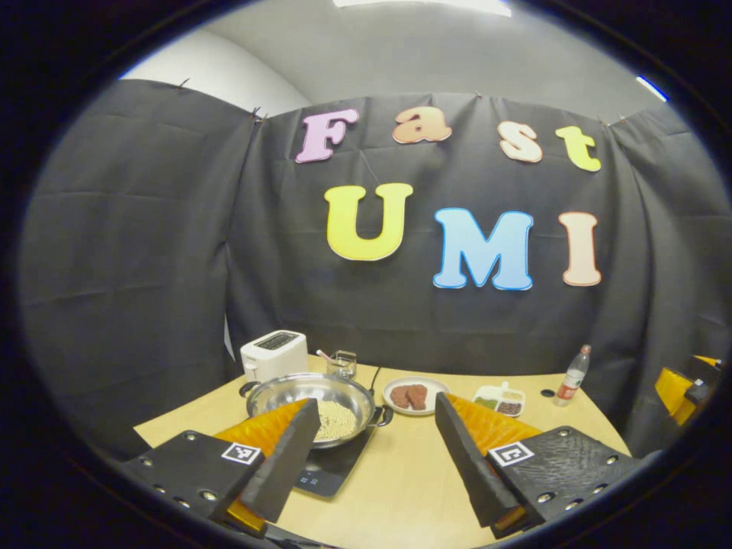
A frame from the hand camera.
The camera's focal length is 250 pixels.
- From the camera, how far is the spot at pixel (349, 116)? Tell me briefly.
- Close to 30 in.
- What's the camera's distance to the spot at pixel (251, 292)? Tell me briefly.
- Close to 36 in.
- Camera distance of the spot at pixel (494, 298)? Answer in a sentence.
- The camera is 27 in from the spot at pixel (494, 298).
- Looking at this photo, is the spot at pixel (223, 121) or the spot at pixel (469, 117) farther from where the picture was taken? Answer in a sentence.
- The spot at pixel (223, 121) is the more distant one.
